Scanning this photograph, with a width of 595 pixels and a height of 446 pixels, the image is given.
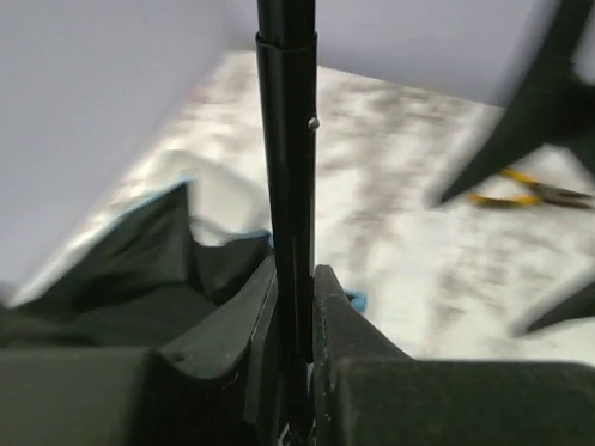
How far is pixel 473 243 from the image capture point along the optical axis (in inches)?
23.58

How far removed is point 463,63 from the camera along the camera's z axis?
29.00 inches

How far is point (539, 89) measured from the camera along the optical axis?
201mm

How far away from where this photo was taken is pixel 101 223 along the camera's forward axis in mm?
695

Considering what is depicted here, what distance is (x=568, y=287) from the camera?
549 mm

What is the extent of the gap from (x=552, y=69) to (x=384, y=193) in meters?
0.47

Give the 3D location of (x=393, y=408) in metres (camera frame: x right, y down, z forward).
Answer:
(0.006, 0.013, 0.031)

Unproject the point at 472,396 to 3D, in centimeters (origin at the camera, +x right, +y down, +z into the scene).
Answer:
(1.2, 1.2, 3.2)

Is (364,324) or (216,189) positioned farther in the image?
(216,189)

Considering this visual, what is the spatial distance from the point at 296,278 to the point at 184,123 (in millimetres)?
738

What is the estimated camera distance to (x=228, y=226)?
64.2 centimetres

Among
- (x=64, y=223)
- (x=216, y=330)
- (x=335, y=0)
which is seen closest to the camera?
(x=216, y=330)

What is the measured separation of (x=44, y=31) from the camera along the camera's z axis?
55.7 centimetres

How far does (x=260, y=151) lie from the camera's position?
0.74 meters

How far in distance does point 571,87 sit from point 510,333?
395 mm

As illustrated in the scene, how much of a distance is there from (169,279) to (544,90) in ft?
0.90
